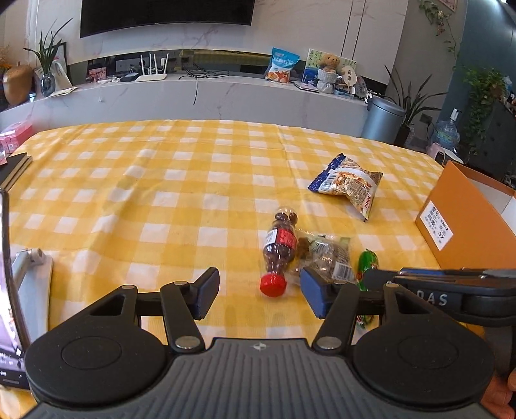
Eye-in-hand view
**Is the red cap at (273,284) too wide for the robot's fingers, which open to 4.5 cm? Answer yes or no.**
no

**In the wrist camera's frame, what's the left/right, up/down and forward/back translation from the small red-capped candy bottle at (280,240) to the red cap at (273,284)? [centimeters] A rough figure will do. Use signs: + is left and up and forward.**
[1, -3, -2]

